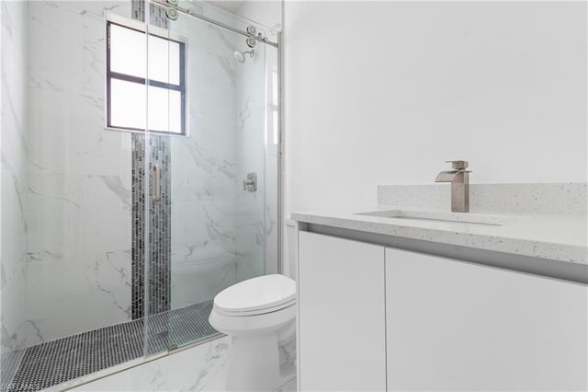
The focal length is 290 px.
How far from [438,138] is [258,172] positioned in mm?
1174

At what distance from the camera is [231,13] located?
191 centimetres

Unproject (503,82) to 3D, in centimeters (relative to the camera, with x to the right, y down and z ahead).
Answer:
(70, -38, 97)

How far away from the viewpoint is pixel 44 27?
180 centimetres

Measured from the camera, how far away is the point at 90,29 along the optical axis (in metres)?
1.93

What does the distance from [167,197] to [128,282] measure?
2.80 feet

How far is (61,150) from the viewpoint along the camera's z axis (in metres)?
1.84

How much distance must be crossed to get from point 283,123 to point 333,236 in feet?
4.44

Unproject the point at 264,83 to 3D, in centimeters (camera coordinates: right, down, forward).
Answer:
(-21, -78, 201)

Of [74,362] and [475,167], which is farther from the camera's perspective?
[74,362]

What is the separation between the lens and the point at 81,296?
1.90 metres

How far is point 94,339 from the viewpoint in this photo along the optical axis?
5.96 ft

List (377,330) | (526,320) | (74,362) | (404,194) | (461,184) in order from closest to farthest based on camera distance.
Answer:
(526,320)
(377,330)
(461,184)
(404,194)
(74,362)

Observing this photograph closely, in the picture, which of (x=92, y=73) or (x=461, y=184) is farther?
(x=92, y=73)

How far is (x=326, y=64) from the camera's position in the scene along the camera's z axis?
1650 millimetres

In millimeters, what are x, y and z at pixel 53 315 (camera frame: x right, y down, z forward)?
(-1503, 744, 1812)

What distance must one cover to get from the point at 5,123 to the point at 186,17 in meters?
1.06

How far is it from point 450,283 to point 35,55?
97.1 inches

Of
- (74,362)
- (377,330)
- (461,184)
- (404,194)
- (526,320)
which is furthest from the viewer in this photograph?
(74,362)

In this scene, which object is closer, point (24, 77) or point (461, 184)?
point (461, 184)

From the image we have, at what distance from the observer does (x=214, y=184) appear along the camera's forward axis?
5.96 feet

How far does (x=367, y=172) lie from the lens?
1.41 m

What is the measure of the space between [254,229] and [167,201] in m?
0.60
